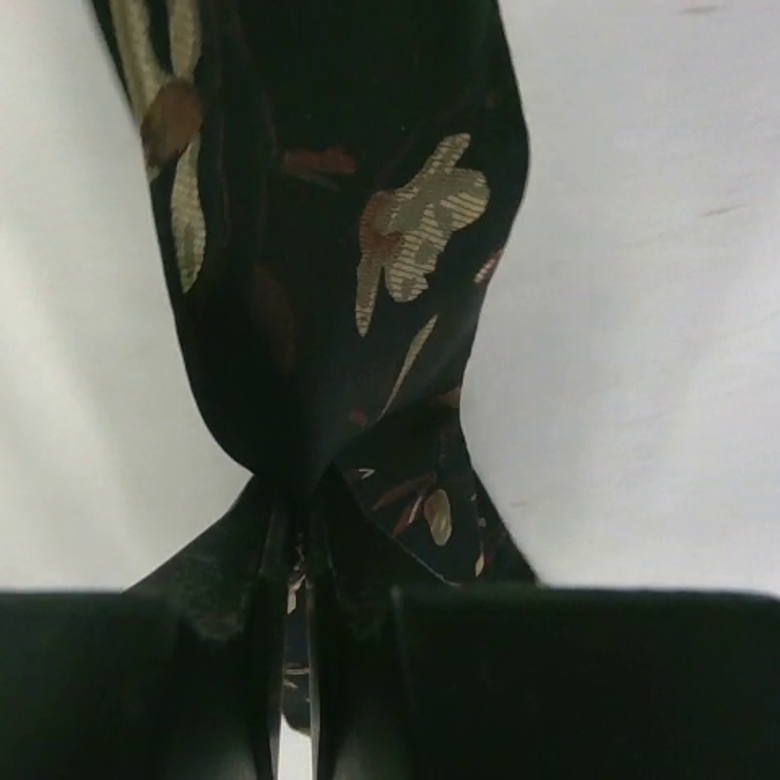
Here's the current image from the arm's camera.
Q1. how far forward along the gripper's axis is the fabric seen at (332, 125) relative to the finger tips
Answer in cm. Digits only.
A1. 1.5

